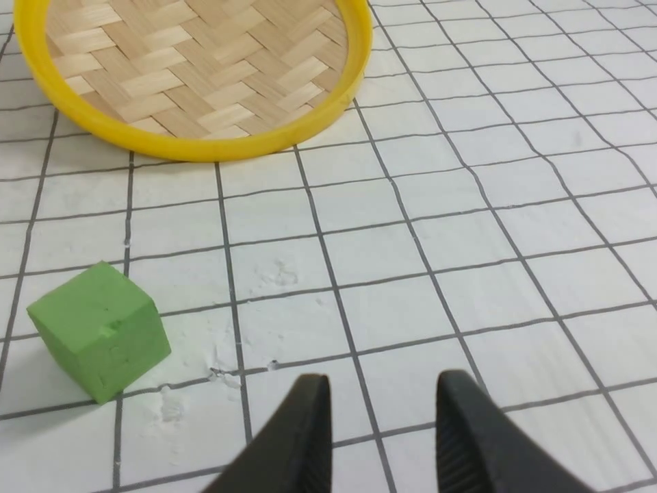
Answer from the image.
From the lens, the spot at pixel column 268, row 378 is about 256 millimetres away.
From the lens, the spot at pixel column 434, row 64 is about 461 millimetres away.
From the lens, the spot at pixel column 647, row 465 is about 224 millimetres away.
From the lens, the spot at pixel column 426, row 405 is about 245 millimetres away.
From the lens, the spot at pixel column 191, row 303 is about 288 millimetres away.
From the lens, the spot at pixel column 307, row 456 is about 86 millimetres away.
